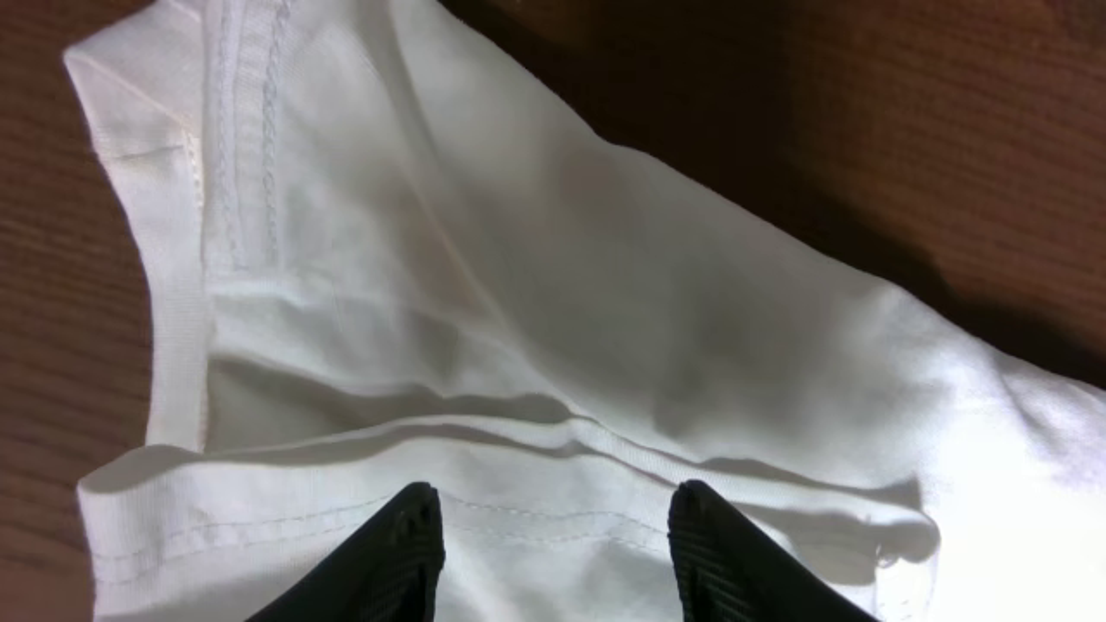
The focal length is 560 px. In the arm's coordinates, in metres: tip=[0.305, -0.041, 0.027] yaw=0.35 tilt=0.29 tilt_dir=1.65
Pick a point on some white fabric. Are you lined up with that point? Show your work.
White fabric: at (477, 311)
Spot straight below the gripper: (542, 434)
Error right in the image ~ -0.014 m
Error up in the image ~ 0.029 m
Image right, in the arm's axes = (cos(yaw), sin(yaw)) = (cos(0.35), sin(0.35)) = (0.939, 0.343)
Image up, in the arm's axes = (-sin(yaw), cos(yaw)) = (-0.343, 0.939)
Move = error right * image right + error up * image up = -0.014 * (0.939, 0.343) + 0.029 * (-0.343, 0.939) = (-0.023, 0.022) m
New position = tip + move = (0.305, -0.041) + (-0.023, 0.022) = (0.282, -0.019) m
Length of the move = sqrt((-0.023)**2 + 0.022**2) = 0.032 m
Lined up (within 0.02 m)? 0.032 >= 0.02, so no
